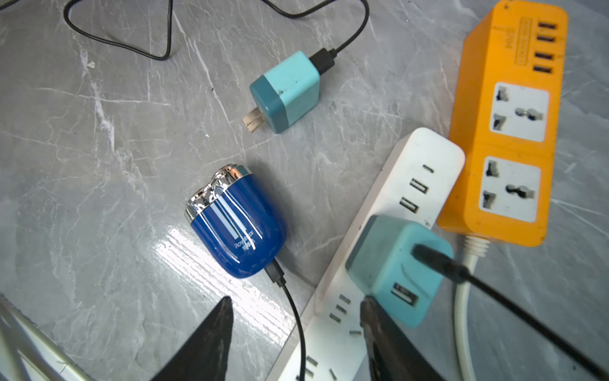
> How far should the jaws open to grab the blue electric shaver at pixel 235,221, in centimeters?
5.2cm
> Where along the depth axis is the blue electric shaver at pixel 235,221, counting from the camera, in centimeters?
14.1cm
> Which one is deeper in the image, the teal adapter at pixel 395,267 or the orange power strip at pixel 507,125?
the orange power strip
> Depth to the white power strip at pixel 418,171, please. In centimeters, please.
14.6cm
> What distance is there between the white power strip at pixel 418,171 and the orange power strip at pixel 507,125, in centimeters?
6.3cm
